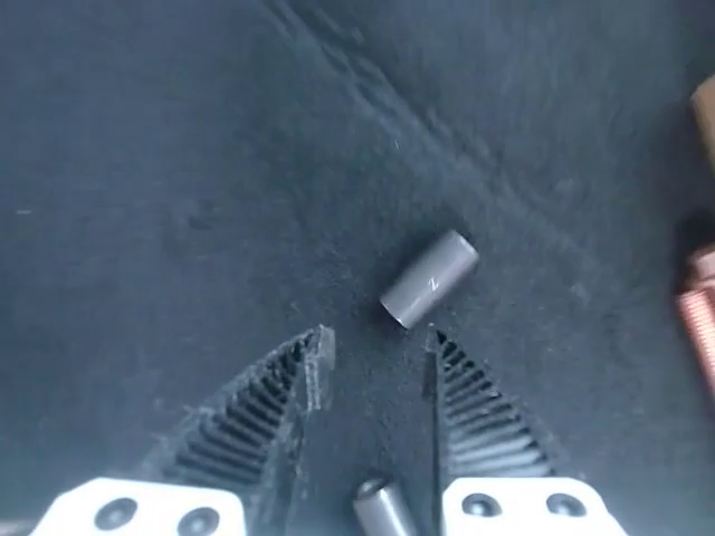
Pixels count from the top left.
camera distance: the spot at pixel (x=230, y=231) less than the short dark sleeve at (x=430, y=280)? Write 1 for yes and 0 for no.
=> 0
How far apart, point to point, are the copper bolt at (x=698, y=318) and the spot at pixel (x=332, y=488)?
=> Around 0.145m.
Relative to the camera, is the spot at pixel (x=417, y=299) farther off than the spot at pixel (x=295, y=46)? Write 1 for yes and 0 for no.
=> 0
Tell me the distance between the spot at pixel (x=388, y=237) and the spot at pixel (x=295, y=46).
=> Roughly 0.086m in a straight line.
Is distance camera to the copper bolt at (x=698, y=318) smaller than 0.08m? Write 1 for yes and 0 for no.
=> 0
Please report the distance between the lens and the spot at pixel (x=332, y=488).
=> Depth: 0.194m.
